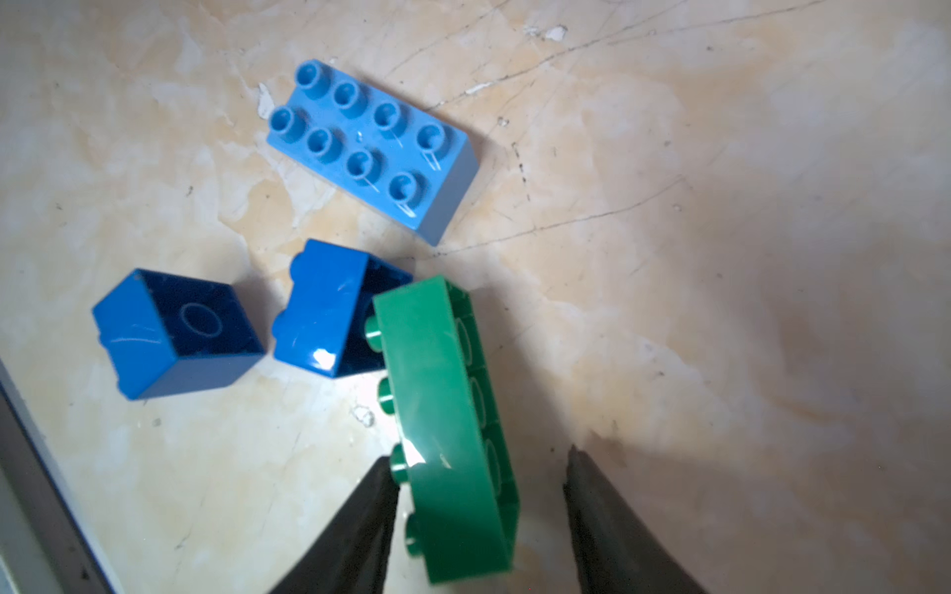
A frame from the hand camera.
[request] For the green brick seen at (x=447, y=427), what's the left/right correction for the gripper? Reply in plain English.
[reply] 0.8 cm to the left to line up with the green brick seen at (x=447, y=427).
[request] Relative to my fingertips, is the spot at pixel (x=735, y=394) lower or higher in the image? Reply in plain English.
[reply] In the image, the spot at pixel (x=735, y=394) appears higher than the fingertips.
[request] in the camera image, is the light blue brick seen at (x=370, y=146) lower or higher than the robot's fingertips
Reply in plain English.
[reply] In the camera image, the light blue brick seen at (x=370, y=146) appears higher than the robot's fingertips.
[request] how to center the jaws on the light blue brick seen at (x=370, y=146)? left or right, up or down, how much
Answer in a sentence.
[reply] Move the gripper 3.6 cm to the left and 7.9 cm up.
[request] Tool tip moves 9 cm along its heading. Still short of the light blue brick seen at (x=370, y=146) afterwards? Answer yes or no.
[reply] no
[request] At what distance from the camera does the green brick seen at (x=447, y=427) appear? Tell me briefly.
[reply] Maybe 7.8 cm.
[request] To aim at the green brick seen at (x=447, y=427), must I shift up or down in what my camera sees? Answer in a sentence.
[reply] Shift up, then it points at the green brick seen at (x=447, y=427).
